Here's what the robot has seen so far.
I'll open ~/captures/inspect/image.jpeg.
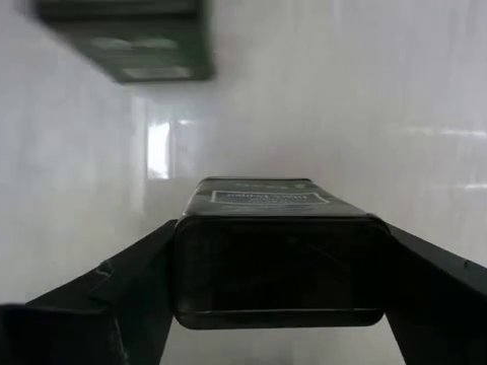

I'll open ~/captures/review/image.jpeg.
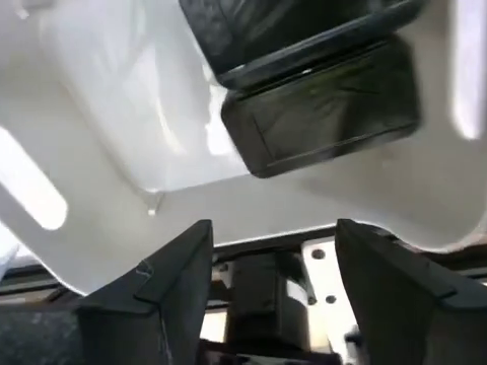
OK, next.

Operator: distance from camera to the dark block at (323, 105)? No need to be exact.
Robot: The depth is 10cm.
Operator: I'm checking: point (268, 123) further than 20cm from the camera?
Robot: No.
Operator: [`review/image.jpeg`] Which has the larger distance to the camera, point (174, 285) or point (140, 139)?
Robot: It's point (140, 139).
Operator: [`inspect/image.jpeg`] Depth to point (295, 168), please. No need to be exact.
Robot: Depth: 19cm.
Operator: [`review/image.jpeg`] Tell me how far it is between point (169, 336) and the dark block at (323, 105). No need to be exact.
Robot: Around 7cm.
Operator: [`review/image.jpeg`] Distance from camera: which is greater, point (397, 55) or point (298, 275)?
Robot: Probably point (298, 275).
